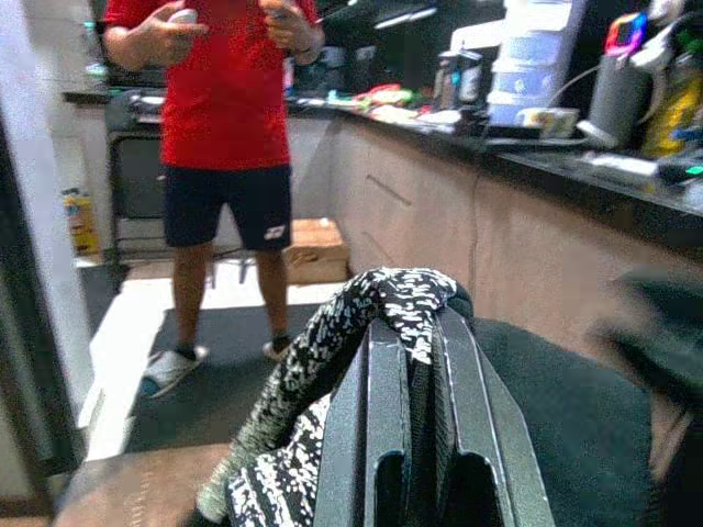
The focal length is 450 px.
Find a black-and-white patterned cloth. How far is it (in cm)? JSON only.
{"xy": [269, 467], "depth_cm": 8.1}
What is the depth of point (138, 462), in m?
1.032
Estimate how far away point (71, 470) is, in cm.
99.6
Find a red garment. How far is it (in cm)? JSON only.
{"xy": [237, 98], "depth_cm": 105.2}
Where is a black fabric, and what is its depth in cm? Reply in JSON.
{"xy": [587, 416], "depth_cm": 10.1}
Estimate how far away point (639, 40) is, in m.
1.110
